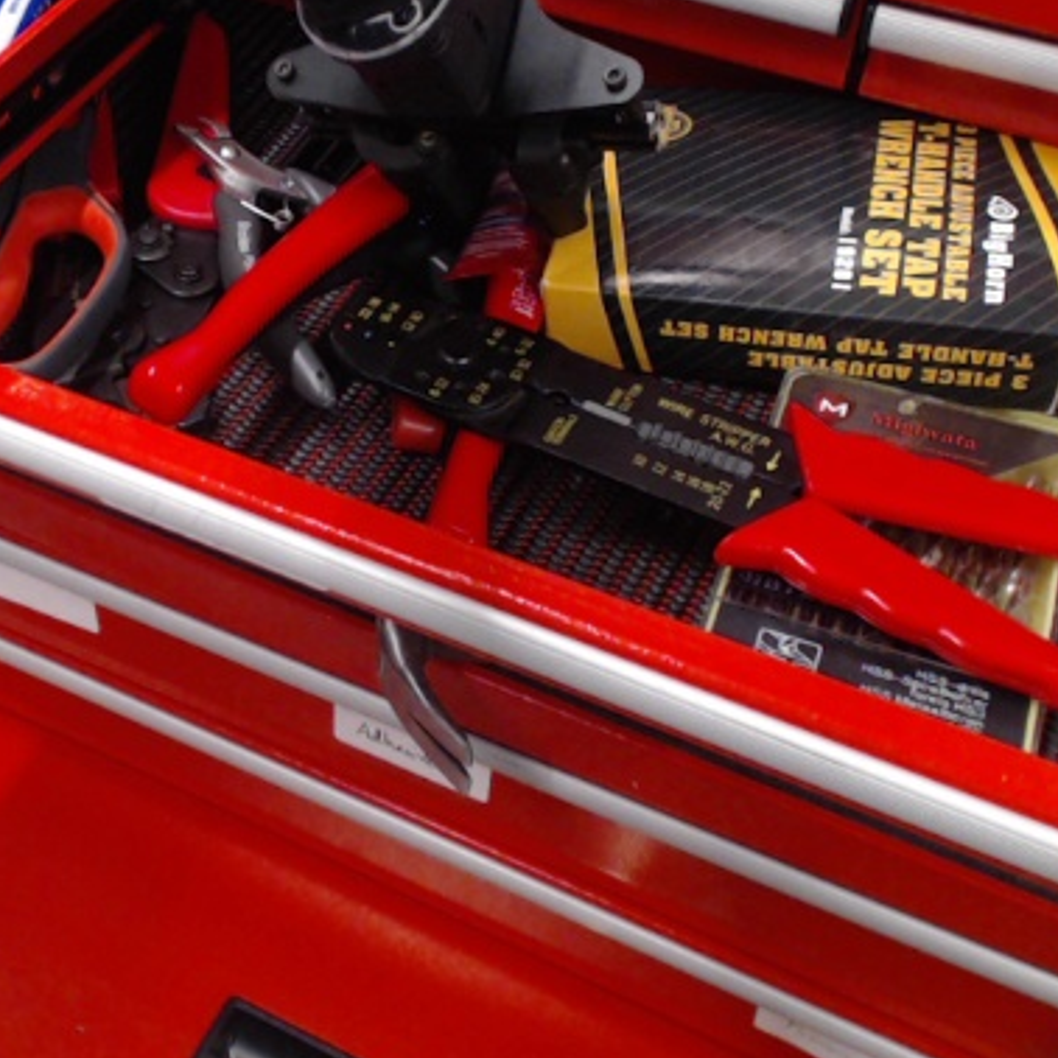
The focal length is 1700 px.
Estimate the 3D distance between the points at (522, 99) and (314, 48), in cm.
6.3
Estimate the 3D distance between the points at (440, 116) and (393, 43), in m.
0.05
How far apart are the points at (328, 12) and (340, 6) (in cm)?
0.3
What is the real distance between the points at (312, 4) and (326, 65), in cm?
6.7
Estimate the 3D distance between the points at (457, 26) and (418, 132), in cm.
6.1
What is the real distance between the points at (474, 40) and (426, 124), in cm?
2.8
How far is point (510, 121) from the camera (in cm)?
44.0
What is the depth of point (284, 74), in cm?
45.0
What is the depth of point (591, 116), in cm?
43.1
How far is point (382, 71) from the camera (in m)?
0.41
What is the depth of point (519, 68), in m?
0.42
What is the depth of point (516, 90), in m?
0.42
